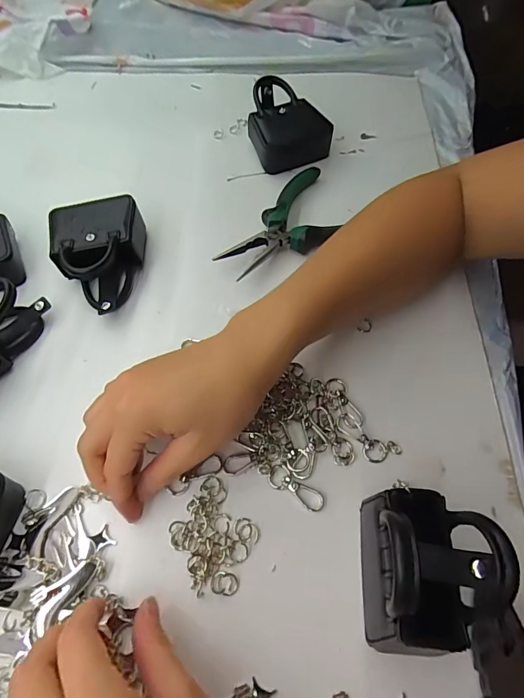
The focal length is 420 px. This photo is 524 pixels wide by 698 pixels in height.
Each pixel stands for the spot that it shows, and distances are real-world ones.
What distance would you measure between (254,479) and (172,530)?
0.199 feet

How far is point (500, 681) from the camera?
0.710 feet

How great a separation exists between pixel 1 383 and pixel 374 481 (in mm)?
285

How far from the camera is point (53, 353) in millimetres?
332

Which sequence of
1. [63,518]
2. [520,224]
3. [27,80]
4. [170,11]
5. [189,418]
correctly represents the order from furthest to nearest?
[170,11], [27,80], [520,224], [63,518], [189,418]

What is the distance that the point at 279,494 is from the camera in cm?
27.7

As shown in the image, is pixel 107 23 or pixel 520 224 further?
pixel 107 23

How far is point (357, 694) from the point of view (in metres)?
0.224

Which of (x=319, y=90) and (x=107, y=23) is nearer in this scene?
(x=319, y=90)

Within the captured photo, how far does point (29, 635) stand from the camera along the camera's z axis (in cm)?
23.1

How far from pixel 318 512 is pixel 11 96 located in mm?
613

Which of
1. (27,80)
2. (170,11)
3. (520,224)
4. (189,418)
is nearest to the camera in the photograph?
(189,418)

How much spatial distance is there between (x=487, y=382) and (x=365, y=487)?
0.125 meters

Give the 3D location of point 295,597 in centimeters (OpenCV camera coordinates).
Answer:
(2.0, 14.7, 24.8)

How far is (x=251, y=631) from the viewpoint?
0.239m

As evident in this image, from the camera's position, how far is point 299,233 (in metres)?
0.372

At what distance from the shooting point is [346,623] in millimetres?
242

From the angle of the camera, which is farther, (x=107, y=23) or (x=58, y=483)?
(x=107, y=23)

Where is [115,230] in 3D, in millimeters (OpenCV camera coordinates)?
(-123, -99, 349)

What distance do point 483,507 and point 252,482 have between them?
0.149m

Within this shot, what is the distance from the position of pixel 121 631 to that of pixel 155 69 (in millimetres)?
617

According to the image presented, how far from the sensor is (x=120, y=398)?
23.5 cm

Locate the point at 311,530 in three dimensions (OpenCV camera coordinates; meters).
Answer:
(0.031, 0.115, 0.266)
